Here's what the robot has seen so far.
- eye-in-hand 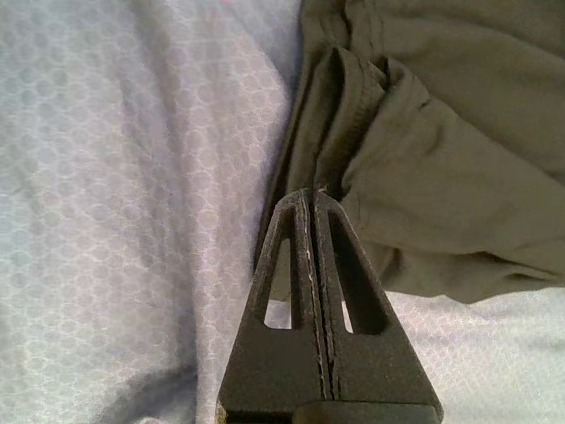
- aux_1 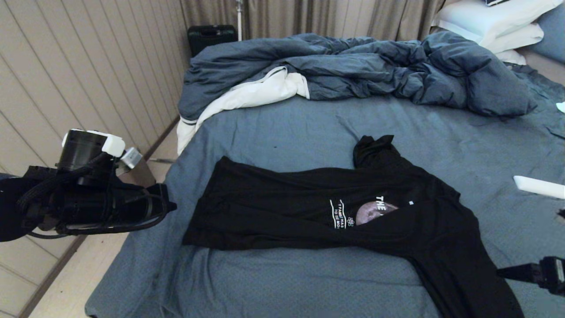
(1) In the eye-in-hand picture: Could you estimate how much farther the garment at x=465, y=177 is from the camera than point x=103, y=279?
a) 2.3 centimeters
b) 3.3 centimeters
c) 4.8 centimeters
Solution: c
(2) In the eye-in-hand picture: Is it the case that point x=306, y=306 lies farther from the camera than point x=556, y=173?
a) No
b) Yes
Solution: a
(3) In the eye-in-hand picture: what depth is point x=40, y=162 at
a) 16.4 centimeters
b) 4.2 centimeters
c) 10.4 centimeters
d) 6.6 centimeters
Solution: a
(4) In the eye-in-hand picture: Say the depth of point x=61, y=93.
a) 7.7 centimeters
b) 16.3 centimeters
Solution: b
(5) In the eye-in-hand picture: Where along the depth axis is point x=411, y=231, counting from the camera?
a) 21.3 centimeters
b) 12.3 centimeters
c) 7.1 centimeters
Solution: a
